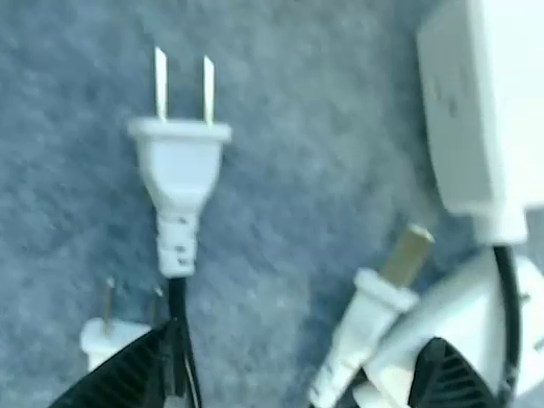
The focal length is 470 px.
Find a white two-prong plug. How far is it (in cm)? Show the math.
Pixel: (179, 151)
Endpoints: (138, 154), (218, 176)
Span in pixels = √((218 − 138)² + (176 − 154)²) = 83 px
Actual span ≈ 1.9 cm
Distance from the camera = focal length × actual span / span in pixels = 470 × 1.9 / 83 = 10.8 cm
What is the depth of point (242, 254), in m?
0.114
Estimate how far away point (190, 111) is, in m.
0.108
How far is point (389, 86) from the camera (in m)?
0.108
